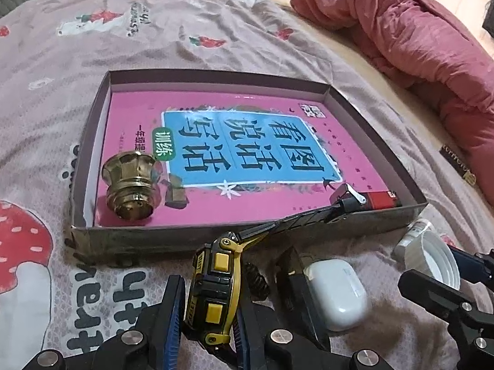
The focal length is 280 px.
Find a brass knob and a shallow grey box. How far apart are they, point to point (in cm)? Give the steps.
Brass knob: at (128, 190), depth ≈ 17.3 cm
Shallow grey box: at (153, 238), depth ≈ 16.7 cm
Offset in the image plane ≈ 3.4 cm
Depth offset = 17.3 − 16.7 = 0.6 cm
Distance = √(offset in the image plane² + depth offset²) = √(3.4² + 0.6²) = 3.5 cm
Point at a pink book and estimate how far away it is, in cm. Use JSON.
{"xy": [260, 135], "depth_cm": 28.1}
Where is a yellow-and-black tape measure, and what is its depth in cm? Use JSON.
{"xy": [214, 295], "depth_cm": 9.2}
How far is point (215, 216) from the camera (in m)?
0.21
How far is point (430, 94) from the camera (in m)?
0.55
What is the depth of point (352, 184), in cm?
25.7
